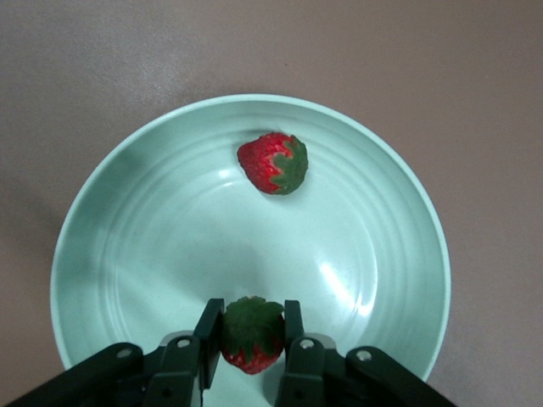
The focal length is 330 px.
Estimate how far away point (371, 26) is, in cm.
18.4
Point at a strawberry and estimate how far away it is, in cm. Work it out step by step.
Position in the image: (252, 346)
Edges: (253, 296), (253, 374)
Apparent size = 374 - 296 = 78 px
Real size ≈ 3.2 cm
Depth = focal length · real size / apparent size = 330 · 3.2 / 78 = 13.5 cm
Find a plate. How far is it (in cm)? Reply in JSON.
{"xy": [111, 255], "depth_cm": 17.4}
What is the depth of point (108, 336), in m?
0.18
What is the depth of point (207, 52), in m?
0.18
